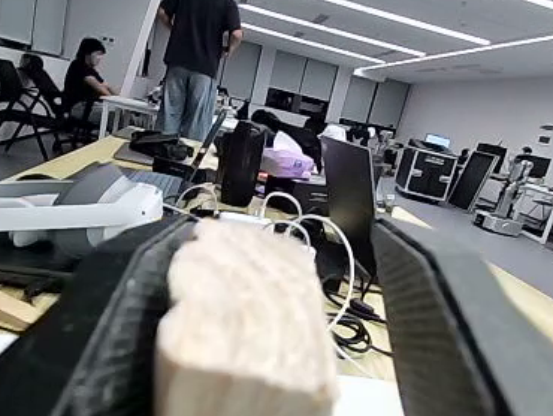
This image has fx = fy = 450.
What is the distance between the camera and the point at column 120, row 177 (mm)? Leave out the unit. 569
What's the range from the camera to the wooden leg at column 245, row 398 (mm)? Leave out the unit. 62
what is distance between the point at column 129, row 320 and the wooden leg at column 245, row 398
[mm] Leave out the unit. 20
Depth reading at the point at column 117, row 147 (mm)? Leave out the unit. 1523
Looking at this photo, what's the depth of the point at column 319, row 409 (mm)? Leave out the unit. 62
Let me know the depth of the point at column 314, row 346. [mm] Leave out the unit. 67
